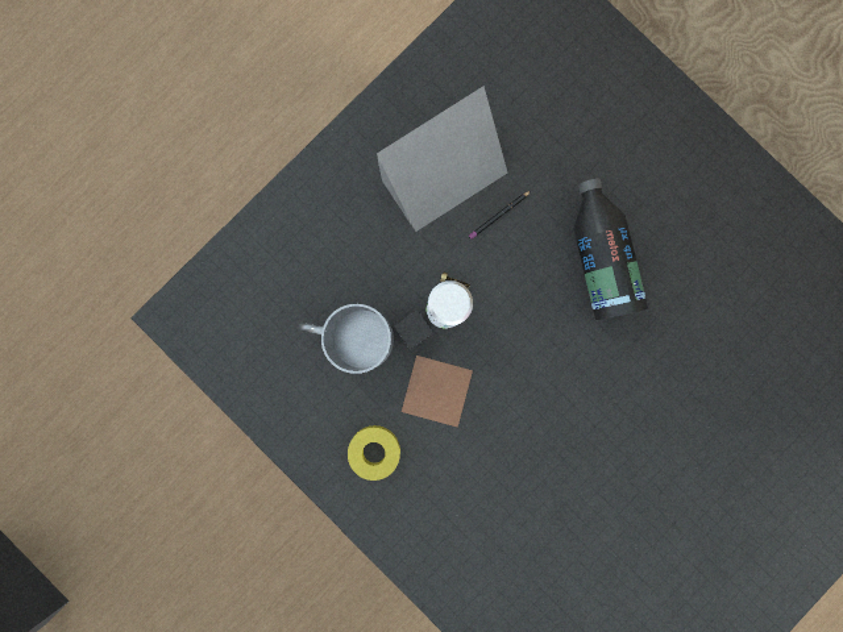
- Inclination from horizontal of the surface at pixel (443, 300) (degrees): 0
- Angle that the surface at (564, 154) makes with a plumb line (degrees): 90
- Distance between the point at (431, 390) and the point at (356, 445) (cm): 12.8
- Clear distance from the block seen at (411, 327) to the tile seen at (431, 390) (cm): 1.2
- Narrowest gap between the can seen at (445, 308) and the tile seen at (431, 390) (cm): 4.6
